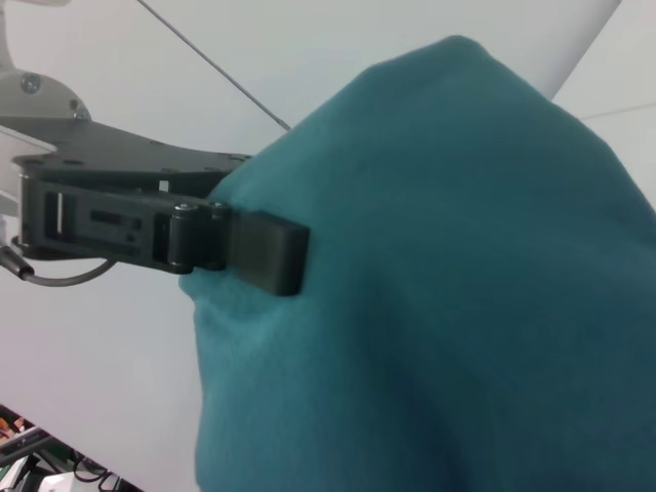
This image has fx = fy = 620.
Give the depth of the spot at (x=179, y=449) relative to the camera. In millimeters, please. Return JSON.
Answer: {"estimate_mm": 699}
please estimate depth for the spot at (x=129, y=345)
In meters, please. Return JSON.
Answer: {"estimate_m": 0.673}
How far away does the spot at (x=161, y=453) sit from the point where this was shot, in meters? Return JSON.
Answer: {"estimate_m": 0.694}
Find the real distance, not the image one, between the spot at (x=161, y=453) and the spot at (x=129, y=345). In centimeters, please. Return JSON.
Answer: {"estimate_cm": 12.8}
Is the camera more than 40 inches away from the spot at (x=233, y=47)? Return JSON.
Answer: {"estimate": false}
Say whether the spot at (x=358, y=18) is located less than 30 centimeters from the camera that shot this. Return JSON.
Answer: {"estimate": false}
